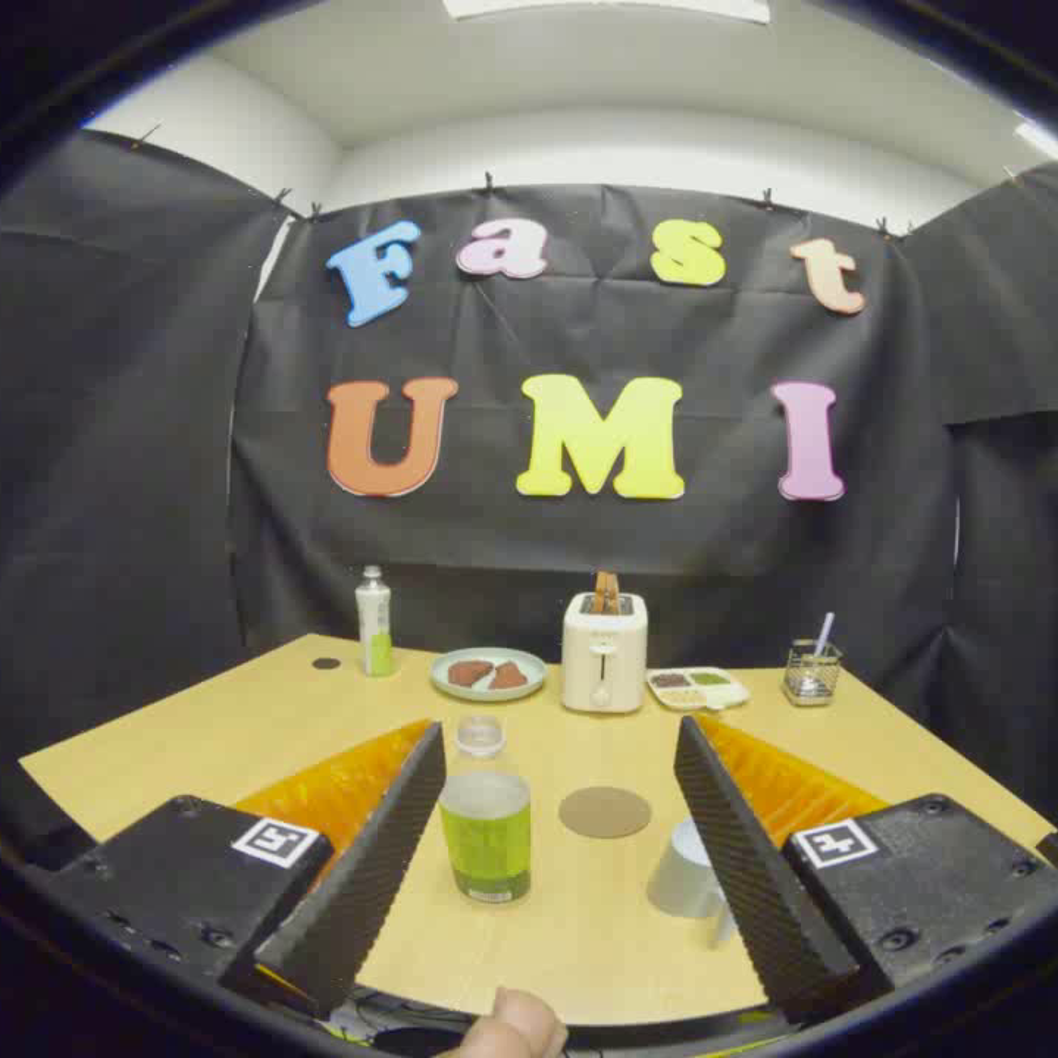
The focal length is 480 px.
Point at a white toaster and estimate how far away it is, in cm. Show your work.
Pixel: (604, 651)
Edge pixels: (563, 651), (645, 654)
Apparent span = sqrt((645 - 563)^2 + (654 - 651)^2) = 82 px
Physical span: about 11.8 cm
Distance from the camera = focal length * physical span / apparent span = 480 * 11.8 / 82 = 69.1 cm
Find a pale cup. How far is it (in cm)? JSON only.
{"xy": [686, 870], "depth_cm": 24.2}
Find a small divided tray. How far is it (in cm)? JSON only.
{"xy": [698, 686], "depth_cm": 71.9}
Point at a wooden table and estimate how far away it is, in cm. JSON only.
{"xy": [190, 742], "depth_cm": 39.4}
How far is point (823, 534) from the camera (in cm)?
89.8
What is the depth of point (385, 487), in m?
0.96
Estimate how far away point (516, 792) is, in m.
0.25
